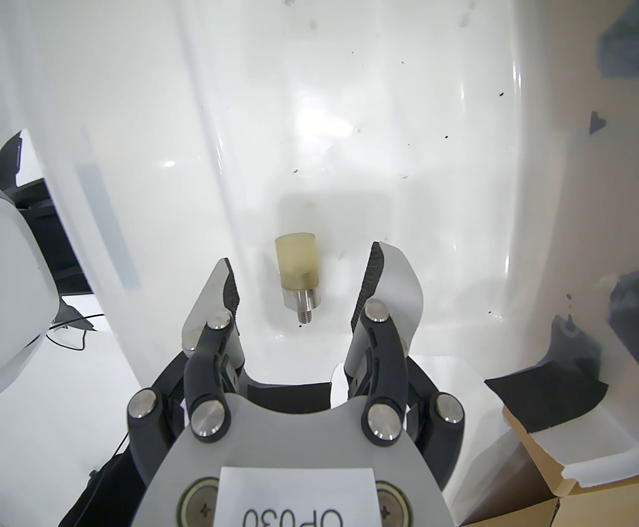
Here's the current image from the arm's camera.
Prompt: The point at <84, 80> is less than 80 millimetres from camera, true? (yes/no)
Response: no

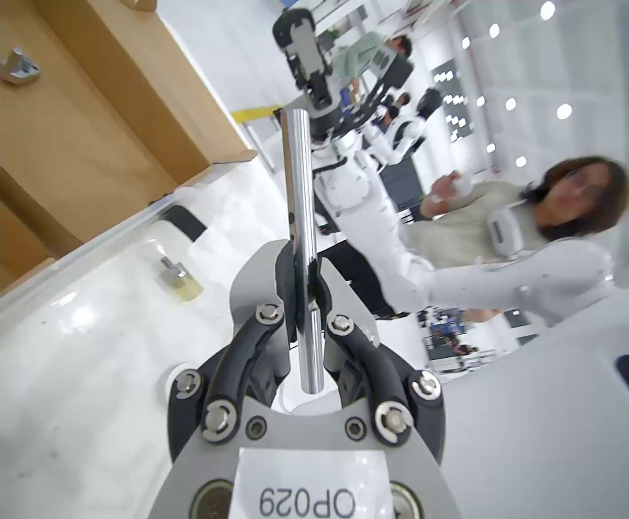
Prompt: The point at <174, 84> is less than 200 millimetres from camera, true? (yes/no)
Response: no

